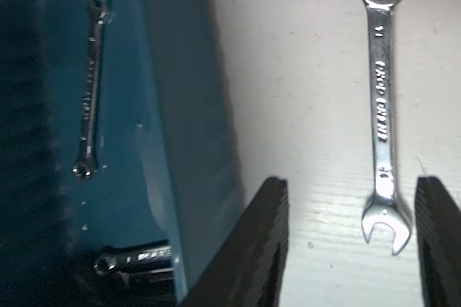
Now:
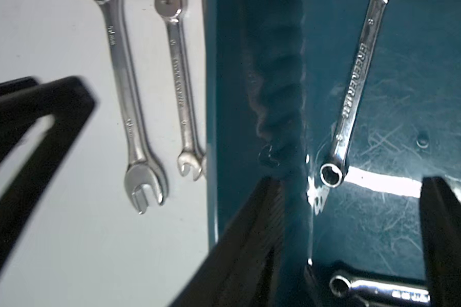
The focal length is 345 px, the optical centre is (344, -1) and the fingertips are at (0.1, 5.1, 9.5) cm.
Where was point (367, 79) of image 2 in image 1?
[99, 86]
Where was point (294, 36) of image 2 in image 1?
[34, 63]
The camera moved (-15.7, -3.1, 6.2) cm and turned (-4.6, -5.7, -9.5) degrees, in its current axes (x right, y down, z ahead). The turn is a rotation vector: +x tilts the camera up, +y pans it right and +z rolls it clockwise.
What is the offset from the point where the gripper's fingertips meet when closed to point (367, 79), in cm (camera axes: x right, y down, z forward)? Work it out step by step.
Match in image 1: (99, 86)
Lens distortion: small
Without the rotation = (99, 86) rotated by (4.6, 5.7, 9.5) degrees = (142, 17)
Shift in x = 142 - 367 = -225 px
Pixels from centre = 142 - 344 = -202 px
Depth = (focal length * move right - pixels from centre * move ahead) / shift = (345 * (-15.7) - (-202) * 6.2) / (-225) = (-5416.5 - (-1252.4)) / (-225) = -4164.1 / (-225) = 18.5 cm
Right of the camera ~ 1.2 cm
Down from the camera ~ 4.0 cm
Offset = (right, down, depth) - fingertips = (1.2, 4.0, 18.5) - (0.1, 5.1, 9.5) = (1.1, -1.1, 9.0) cm
Between the fingers? no
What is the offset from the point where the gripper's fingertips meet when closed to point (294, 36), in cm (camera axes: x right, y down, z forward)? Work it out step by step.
Match in image 1: (34, 63)
Lens distortion: small
Without the rotation = (34, 63) rotated by (4.6, 5.7, 9.5) degrees = (89, -14)
Shift in x = 89 - 294 = -205 px
Pixels from centre = 89 - 344 = -255 px
Depth = (focal length * move right - pixels from centre * move ahead) / shift = (345 * (-15.7) - (-255) * 6.2) / (-205) = (-5416.5 - (-1581)) / (-205) = -3835.5 / (-205) = 18.7 cm
Right of the camera = (x - centre x) * depth / focal length = (294 - 344) * 18.7 / 345 = -2.7 cm
Down from the camera = (y - centre y) * depth / focal length = (36 - (-1)) * 18.7 / 345 = 2.0 cm
Offset = (right, down, depth) - fingertips = (-2.7, 2.0, 18.7) - (0.1, 5.1, 9.5) = (-2.8, -3.1, 9.2) cm
Between the fingers? no
